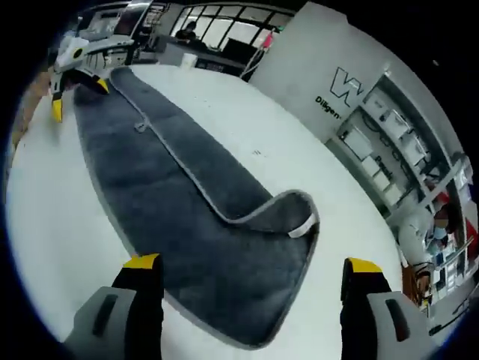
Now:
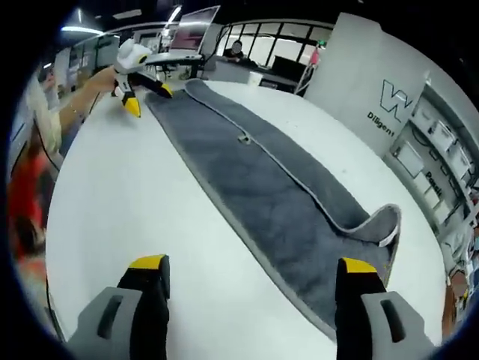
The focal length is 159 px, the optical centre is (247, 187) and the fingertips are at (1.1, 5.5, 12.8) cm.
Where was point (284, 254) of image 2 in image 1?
[152, 247]
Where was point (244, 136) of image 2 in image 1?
[142, 122]
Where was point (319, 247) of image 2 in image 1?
[194, 241]
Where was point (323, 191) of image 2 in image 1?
[211, 176]
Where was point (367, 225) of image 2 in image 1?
[263, 215]
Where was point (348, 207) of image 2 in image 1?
[243, 193]
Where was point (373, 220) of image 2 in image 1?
[271, 209]
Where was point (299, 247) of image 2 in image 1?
[169, 240]
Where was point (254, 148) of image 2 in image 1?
[147, 135]
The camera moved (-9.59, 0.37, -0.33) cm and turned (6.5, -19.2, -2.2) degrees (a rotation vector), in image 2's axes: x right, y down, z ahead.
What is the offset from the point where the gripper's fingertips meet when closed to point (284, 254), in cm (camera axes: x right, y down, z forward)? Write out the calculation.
Match in image 1: (152, 247)
Lens distortion: too large to triangulate
Estimated depth ≈ 15.9 cm
Right of the camera ≈ 4.0 cm
Down from the camera ≈ 7.3 cm
From the fingertips = (right, down, depth) − fingertips = (4.0, 7.3, 15.9) − (1.1, 5.5, 12.8) = (2.9, 1.8, 3.1) cm
Between the fingers? no
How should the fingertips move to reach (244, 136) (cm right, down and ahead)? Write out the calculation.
Match in image 1: (142, 122)
Lens distortion: too large to triangulate
Estimated depth ≈ 30.6 cm
Right of the camera ≈ -0.7 cm
Down from the camera ≈ -10.1 cm
From the fingertips = (right, down, depth) − fingertips = (-0.7, -10.1, 30.6) − (1.1, 5.5, 12.8) = (-1.8, -15.6, 17.8) cm
Between the fingers? no
